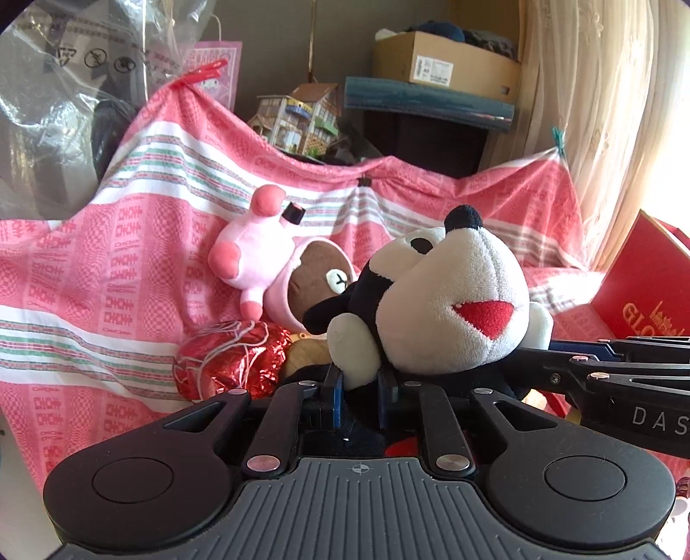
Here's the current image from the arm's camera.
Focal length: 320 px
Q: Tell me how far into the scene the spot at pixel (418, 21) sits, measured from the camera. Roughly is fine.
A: 71 cm
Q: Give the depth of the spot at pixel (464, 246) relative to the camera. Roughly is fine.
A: 12 cm
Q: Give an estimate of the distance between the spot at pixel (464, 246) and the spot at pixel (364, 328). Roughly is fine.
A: 5 cm
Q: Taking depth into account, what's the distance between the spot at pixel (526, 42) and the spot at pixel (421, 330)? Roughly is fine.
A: 76 cm
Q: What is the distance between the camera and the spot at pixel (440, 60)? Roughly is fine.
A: 53 cm
